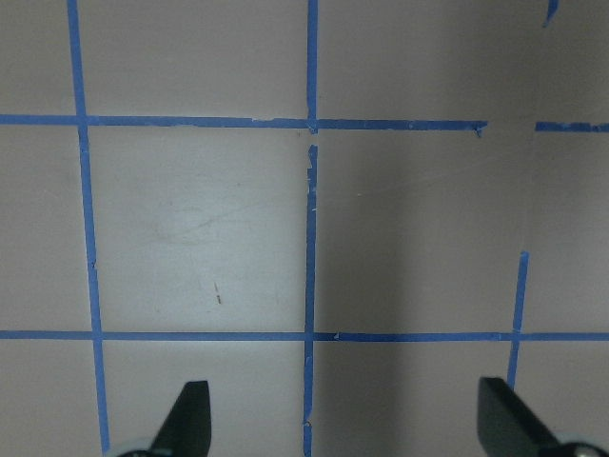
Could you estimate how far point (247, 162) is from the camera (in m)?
0.467

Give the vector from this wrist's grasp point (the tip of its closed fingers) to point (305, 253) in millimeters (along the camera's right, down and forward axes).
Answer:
(-14, -32, 327)

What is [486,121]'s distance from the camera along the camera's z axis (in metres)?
0.463

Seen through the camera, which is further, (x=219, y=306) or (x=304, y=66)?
(x=219, y=306)

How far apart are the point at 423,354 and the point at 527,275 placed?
5.80 inches

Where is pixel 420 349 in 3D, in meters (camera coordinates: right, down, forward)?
(0.131, 0.139, 0.512)

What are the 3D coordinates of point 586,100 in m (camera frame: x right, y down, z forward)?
(0.293, -0.136, 0.461)

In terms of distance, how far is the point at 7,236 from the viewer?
476 millimetres

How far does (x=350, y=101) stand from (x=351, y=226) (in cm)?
13.1

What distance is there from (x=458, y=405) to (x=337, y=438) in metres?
0.150

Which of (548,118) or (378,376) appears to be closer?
(548,118)

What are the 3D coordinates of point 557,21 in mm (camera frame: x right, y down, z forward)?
(254, -212, 446)

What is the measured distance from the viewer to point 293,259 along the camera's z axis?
488mm

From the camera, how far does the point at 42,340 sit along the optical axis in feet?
1.638

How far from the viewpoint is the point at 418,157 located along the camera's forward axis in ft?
1.539

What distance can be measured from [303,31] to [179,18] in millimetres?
124

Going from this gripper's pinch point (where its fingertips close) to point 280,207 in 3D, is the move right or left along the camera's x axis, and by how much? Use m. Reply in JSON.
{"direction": "left", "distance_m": 0.041}

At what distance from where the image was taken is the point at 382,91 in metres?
0.456

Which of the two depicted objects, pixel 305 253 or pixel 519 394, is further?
pixel 519 394

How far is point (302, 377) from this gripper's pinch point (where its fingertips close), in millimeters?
373

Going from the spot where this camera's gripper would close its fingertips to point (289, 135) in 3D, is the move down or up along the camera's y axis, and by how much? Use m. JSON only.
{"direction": "up", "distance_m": 0.157}

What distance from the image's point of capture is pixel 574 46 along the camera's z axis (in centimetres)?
45.1

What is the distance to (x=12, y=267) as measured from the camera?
1.583 ft

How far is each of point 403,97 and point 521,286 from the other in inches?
9.84

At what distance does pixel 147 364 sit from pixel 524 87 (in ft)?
1.681
